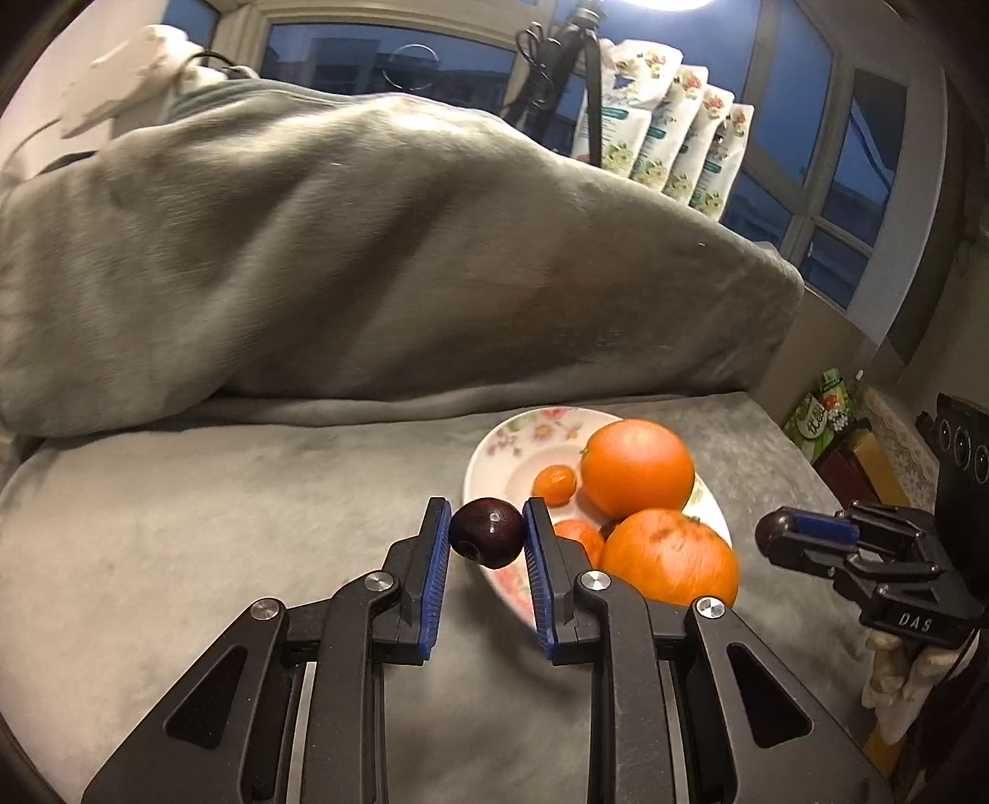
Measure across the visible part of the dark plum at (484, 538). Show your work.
Real span ≈ 2.0 cm
Opposite edges: (475, 561), (501, 500)
Span in pixels = √((501 - 475)² + (561 - 500)²) = 66 px
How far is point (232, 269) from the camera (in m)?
0.158
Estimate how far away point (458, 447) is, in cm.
25.7
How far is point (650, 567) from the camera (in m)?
0.135
